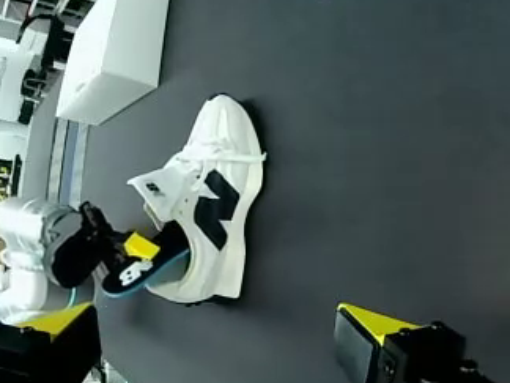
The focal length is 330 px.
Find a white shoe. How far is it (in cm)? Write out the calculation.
Location: (206, 188)
Edge pixels: (147, 211), (260, 190)
Apparent size = sqrt((260 - 147)**2 + (211 - 190)**2) = 115 px
True size ~ 14.7 cm
Distance = focal length * true size / apparent size = 330 * 14.7 / 115 = 42.2 cm
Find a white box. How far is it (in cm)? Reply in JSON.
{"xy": [112, 68], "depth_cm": 62.1}
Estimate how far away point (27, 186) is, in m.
2.097
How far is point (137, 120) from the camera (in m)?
0.757
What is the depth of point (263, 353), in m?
0.397
